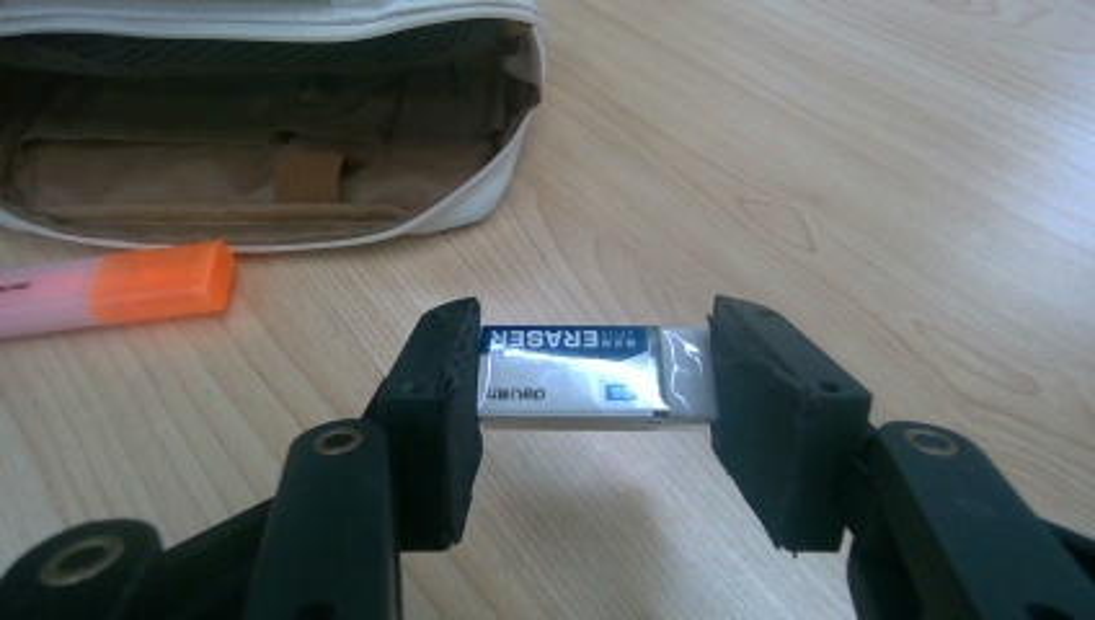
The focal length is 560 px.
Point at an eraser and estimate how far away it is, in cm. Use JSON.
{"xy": [587, 375], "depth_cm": 8.8}
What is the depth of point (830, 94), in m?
0.231
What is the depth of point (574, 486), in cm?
15.6
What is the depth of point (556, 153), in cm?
22.0
